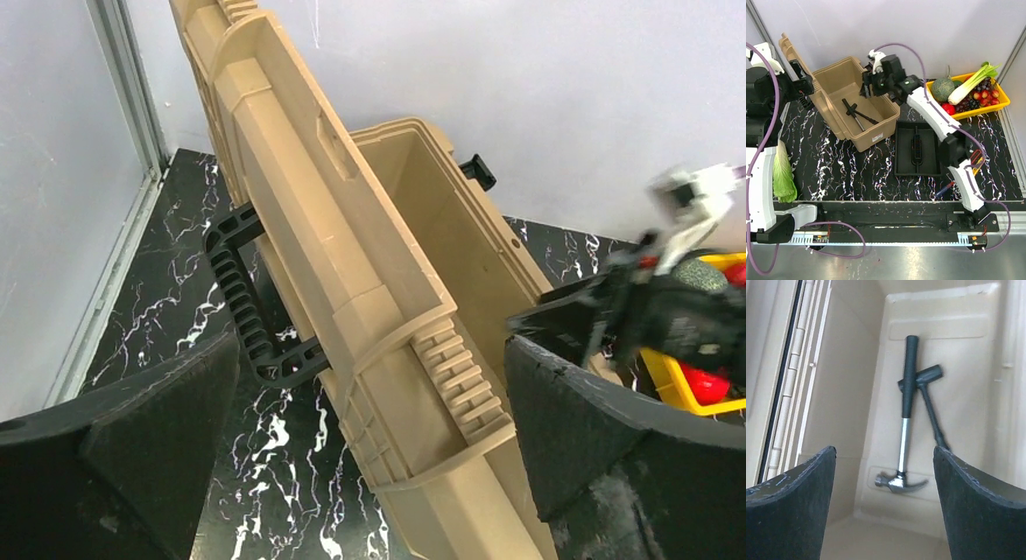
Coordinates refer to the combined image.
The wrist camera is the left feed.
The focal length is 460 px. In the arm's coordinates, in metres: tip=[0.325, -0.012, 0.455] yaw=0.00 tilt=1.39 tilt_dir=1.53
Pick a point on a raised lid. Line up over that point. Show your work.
Raised lid: at (385, 350)
Spot straight below the gripper: (292, 487)
Gap right in the image ≈ 0.017 m
Gap up in the image ≈ 0.018 m
Image right, in the arm's axes = (cos(yaw), sin(yaw)) = (cos(0.00), sin(0.00)) = (1.000, 0.000)
Image up, in the arm's axes = (-sin(yaw), cos(yaw)) = (0.000, 1.000)
Move = gap right × image right + gap up × image up = 0.017 × (1.000, 0.000) + 0.018 × (0.000, 1.000) = (0.017, 0.018) m
Target = tip + move = (0.325, -0.012) + (0.017, 0.018) = (0.342, 0.006) m
Distance to move = √(0.017² + 0.018²) = 0.025 m
Already lined up (within 0.02 m)? 0.025 ≥ 0.02, so no
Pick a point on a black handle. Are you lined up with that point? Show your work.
Black handle: at (251, 304)
Spot straight below the gripper: (292, 487)
Gap right in the image ≈ -0.054 m
Gap up in the image ≈ 0.099 m
Image right, in the arm's axes = (cos(yaw), sin(yaw)) = (cos(0.00), sin(0.00)) = (1.000, 0.000)
Image up, in the arm's axes = (-sin(yaw), cos(yaw)) = (0.000, 1.000)
Move = gap right × image right + gap up × image up = -0.054 × (1.000, 0.000) + 0.099 × (0.000, 1.000) = (-0.054, 0.099) m
Target = tip + move = (0.325, -0.012) + (-0.054, 0.099) = (0.271, 0.087) m
Distance to move = √((-0.054)² + 0.099²) = 0.113 m
Lined up (within 0.02 m)? 0.113 ≥ 0.02, so no
